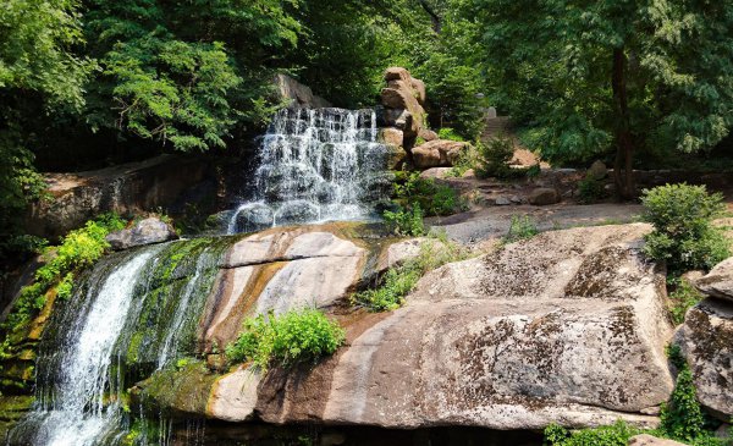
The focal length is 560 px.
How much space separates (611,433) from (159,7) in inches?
543

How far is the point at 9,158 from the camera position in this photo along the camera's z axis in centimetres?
1204

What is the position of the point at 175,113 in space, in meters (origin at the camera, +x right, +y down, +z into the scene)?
(-4.59, -2.64, 13.56)

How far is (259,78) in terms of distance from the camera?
1617cm

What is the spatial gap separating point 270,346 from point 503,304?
3220 mm

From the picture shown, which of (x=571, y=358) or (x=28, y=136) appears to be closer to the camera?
(x=571, y=358)

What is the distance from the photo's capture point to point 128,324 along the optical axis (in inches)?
393

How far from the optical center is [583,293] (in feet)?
24.6

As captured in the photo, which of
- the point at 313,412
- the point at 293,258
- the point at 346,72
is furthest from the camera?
the point at 346,72

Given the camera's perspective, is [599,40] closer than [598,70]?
Yes

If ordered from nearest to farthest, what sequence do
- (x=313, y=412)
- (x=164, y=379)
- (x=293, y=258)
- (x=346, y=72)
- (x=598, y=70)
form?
(x=313, y=412), (x=164, y=379), (x=293, y=258), (x=598, y=70), (x=346, y=72)

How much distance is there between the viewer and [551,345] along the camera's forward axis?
636cm

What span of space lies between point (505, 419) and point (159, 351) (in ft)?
19.2

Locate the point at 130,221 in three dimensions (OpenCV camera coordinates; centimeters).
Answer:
(-583, -3, 1391)

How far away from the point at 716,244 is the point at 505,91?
788 centimetres

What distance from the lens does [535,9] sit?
40.5 ft

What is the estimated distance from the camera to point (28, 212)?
1309cm

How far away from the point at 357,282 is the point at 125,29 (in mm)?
8829

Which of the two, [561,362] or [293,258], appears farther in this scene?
[293,258]

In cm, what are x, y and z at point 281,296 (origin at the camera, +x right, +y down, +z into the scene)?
(-141, 121, 935)

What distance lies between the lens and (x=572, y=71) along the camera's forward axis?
10.7 metres

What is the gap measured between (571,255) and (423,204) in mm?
5916

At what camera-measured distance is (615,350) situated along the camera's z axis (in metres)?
6.06
